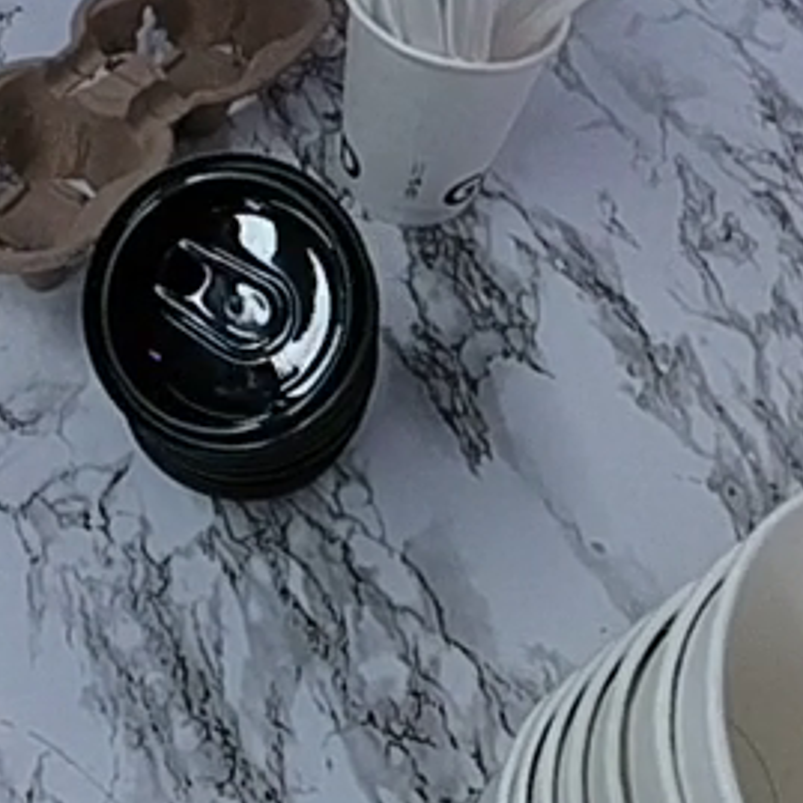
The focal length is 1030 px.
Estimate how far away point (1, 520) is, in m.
0.348
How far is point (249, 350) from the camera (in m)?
0.308
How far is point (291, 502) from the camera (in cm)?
37.8
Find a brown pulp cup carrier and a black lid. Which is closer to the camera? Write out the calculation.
Brown pulp cup carrier: at (13, 177), depth ≈ 41.0 cm
Black lid: at (228, 288), depth ≈ 30.7 cm
Compare the depths: 30.7 < 41.0
Closer to the camera: black lid
